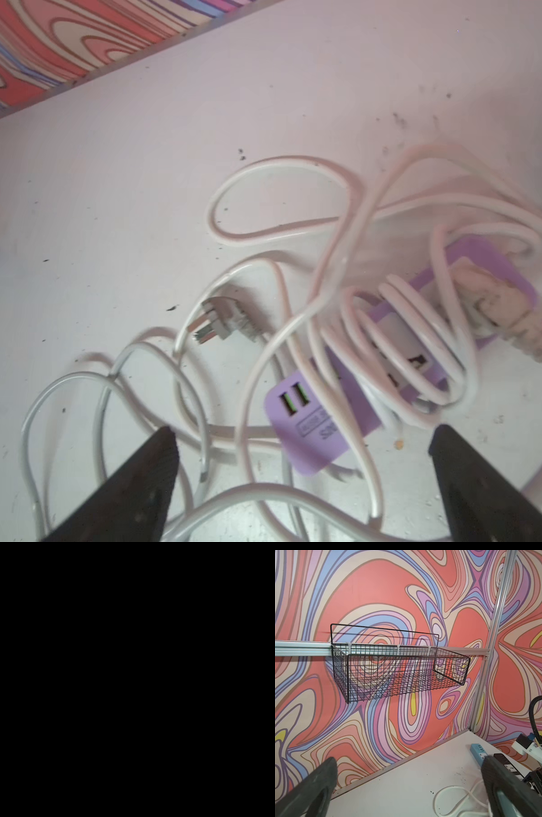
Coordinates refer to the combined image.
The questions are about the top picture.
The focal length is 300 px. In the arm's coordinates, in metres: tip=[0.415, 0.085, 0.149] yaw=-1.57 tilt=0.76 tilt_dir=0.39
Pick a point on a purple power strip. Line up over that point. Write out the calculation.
Purple power strip: pixel (308, 424)
Where the gripper would land: (350, 403)
Gap right in the picture ≈ -0.026 m
Gap up in the picture ≈ -0.012 m
Picture right, in the arm's axes = (cos(yaw), sin(yaw)) = (cos(-1.57), sin(-1.57)) = (0.001, -1.000)
Picture up, in the arm's axes = (-sin(yaw), cos(yaw)) = (1.000, 0.001)
Move = gap right · picture right + gap up · picture up = -0.026 · (0.001, -1.000) + (-0.012) · (1.000, 0.001) = (-0.012, 0.026) m
Target = tip + move = (0.415, 0.085) + (-0.012, 0.026) = (0.403, 0.111) m
Length of the move = √((-0.012)² + 0.026²) = 0.029 m
Lined up to begin with (within 0.02 m)? 0.029 ≥ 0.02, so no
